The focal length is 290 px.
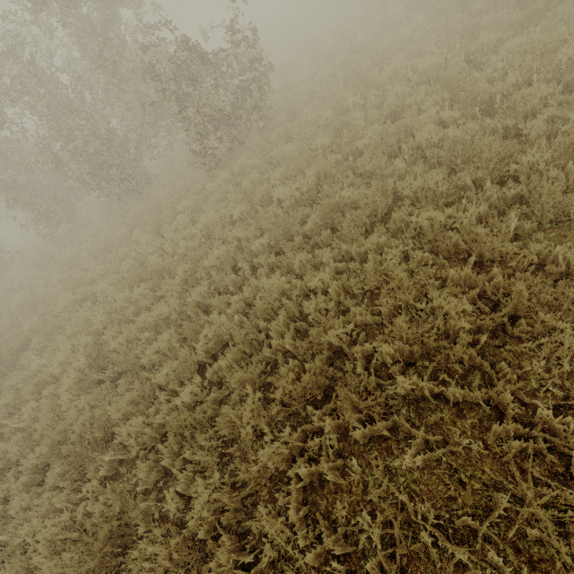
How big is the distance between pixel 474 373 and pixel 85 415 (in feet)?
20.6

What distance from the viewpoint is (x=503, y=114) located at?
5.74 m

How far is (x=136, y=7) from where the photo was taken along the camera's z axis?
32.6 ft

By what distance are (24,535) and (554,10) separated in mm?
14744

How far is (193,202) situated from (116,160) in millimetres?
5128

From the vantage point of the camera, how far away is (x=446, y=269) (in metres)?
4.09

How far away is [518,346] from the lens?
130 inches

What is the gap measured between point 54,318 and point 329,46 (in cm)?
1567

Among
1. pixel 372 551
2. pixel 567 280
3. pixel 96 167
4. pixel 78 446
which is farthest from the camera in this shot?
pixel 96 167

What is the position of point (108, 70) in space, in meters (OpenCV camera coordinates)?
(-5.87, -7.15, 9.47)

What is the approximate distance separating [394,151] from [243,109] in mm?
6097

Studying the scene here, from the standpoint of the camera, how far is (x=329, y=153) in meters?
7.34

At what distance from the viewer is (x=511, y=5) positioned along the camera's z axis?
7.51m

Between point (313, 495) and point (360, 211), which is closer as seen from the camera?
point (313, 495)

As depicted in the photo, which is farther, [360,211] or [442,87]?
[442,87]

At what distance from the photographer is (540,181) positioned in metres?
4.07

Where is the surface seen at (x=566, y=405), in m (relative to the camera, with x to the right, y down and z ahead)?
(2.75, 1.17, 2.83)

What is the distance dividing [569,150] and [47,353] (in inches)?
456

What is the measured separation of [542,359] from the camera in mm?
3012

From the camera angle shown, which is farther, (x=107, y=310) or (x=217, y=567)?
(x=107, y=310)

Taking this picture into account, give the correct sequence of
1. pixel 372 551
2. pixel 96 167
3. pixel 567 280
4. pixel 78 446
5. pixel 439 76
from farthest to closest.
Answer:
pixel 96 167 → pixel 439 76 → pixel 78 446 → pixel 567 280 → pixel 372 551

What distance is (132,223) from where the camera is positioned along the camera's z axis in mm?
10203

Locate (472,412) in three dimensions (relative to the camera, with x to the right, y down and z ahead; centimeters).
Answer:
(202, 136, 313)
